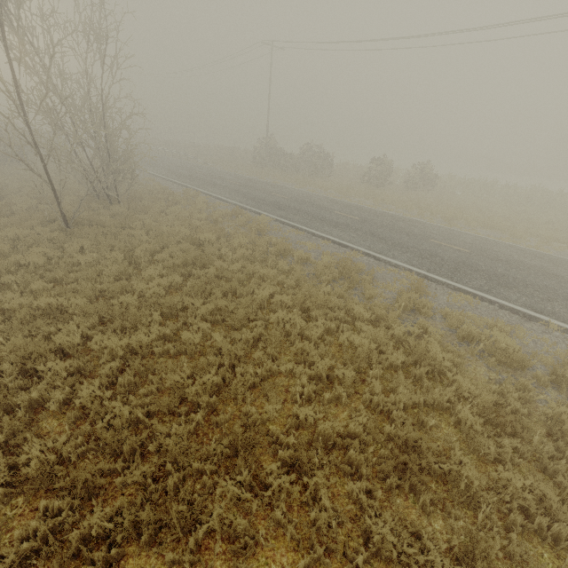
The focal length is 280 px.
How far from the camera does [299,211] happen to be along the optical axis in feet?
56.0

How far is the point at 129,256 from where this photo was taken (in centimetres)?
1088

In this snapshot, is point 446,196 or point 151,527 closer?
point 151,527

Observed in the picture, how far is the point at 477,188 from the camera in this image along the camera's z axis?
24.9 meters

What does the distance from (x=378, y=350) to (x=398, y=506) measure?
3116 mm

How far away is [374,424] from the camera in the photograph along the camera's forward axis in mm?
5207

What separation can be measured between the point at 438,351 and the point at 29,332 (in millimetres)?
9825

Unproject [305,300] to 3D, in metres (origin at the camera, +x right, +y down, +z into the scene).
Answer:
(0.64, 0.48, 8.37)

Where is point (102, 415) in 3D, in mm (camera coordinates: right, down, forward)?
(-2943, 2137, 4605)

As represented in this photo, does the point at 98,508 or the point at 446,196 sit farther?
the point at 446,196

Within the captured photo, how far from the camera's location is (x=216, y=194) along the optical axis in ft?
65.9

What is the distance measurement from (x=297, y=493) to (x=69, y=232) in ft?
45.5

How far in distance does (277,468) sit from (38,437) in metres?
4.02

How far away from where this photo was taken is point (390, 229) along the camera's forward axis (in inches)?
586

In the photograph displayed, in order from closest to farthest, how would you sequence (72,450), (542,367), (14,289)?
1. (72,450)
2. (542,367)
3. (14,289)

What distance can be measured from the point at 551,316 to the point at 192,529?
10668 mm

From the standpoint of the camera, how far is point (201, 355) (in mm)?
6766

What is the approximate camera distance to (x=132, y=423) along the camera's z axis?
5.04 m

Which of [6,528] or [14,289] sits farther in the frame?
[14,289]

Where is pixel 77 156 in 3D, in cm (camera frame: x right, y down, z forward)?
(-1094, -675, 1505)

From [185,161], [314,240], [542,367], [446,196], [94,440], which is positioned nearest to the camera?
[94,440]

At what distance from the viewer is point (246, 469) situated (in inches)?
164
